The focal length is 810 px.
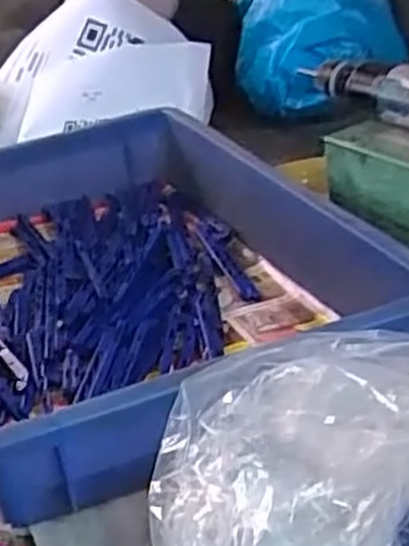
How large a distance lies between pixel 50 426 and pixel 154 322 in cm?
20.2

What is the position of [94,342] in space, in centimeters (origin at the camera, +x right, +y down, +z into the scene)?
(-7.7, 4.8, 56.3)

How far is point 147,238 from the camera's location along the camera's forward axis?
2.262ft

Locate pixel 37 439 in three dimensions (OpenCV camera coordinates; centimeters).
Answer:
(-8.2, 8.1, 38.5)

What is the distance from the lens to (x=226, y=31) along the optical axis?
101.2 cm

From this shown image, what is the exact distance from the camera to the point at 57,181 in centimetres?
77.1

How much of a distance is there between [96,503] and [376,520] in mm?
165

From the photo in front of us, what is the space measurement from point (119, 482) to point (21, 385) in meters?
0.122

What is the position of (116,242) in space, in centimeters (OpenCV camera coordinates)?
(-7.6, -2.4, 69.4)

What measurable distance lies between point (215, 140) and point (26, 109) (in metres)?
0.326

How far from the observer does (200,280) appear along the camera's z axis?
63.6 cm

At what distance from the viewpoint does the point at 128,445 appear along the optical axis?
0.422m

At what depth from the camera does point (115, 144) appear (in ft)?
2.550

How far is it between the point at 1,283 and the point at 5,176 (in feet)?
0.443

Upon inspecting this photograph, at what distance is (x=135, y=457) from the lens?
429mm

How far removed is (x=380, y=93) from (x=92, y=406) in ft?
1.174

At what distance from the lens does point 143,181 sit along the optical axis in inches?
32.16

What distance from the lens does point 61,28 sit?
974 mm
